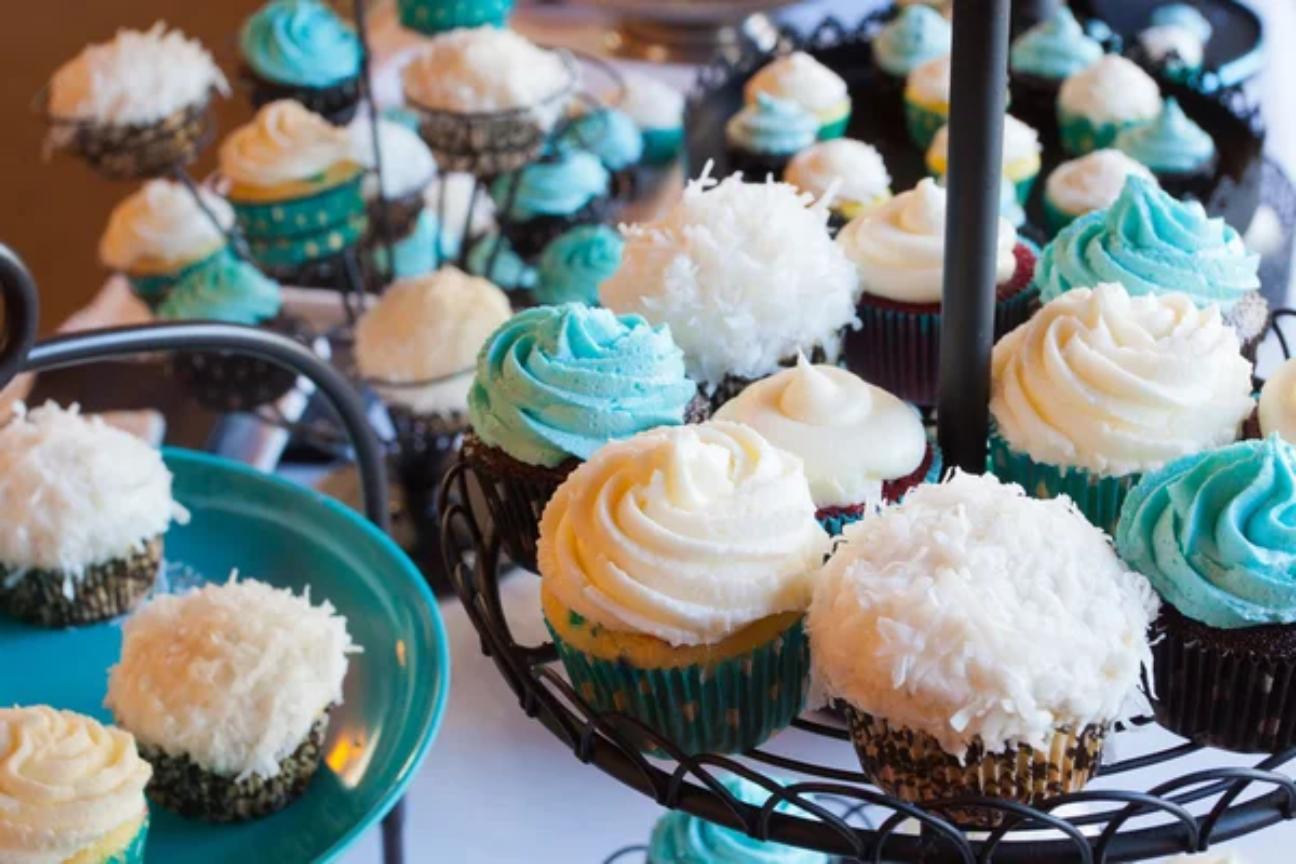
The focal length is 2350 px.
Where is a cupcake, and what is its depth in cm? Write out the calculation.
Pixel: (979, 642)
Edges: (837, 547), (1109, 729)
Span in the image = sqrt((1109 - 837)^2 + (729 - 547)^2) = 327 px
Physical span ≈ 7.3 cm
Depth = focal length * physical span / span in the image = 2350 * 7.3 / 327 = 52.5 cm
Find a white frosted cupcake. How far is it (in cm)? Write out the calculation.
Pixel: (230, 696)
Edges: (176, 811), (279, 590)
Span in the image = sqrt((279 - 176)^2 + (811 - 590)^2) = 244 px
Physical span ≈ 7.7 cm
Depth = focal length * physical span / span in the image = 2350 * 7.7 / 244 = 74.2 cm
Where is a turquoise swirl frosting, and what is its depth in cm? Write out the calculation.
Pixel: (575, 383)
Edges: (469, 398), (683, 366)
Span in the image = sqrt((683 - 469)^2 + (398 - 366)^2) = 216 px
Physical span ≈ 5.6 cm
Depth = focal length * physical span / span in the image = 2350 * 5.6 / 216 = 60.9 cm
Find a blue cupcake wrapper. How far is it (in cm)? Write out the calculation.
Pixel: (700, 694)
Edges: (577, 694), (806, 692)
Span in the image = sqrt((806 - 577)^2 + (694 - 692)^2) = 229 px
Physical span ≈ 5.7 cm
Depth = focal length * physical span / span in the image = 2350 * 5.7 / 229 = 58.5 cm
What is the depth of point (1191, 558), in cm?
54.2
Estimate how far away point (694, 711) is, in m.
0.585
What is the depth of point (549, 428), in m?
0.612
